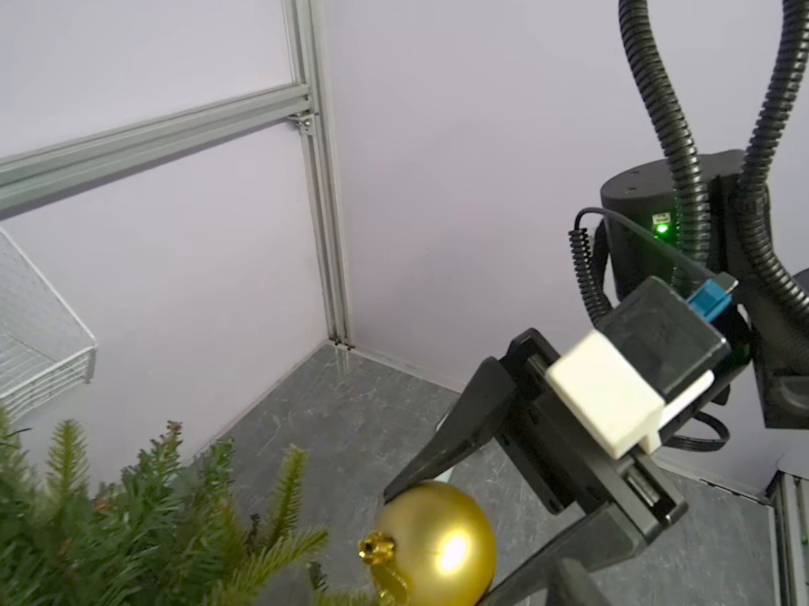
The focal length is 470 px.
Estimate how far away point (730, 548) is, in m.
0.541
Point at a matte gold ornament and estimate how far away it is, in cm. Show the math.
Position in the image: (429, 551)
Edges: (381, 590), (487, 520)
Span in pixels = sqrt((487 - 381)^2 + (590 - 520)^2) = 127 px
True span ≈ 5.1 cm
Depth = focal length * true span / span in pixels = 470 * 5.1 / 127 = 18.9 cm
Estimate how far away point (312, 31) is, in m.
0.635
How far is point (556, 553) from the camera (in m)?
0.187
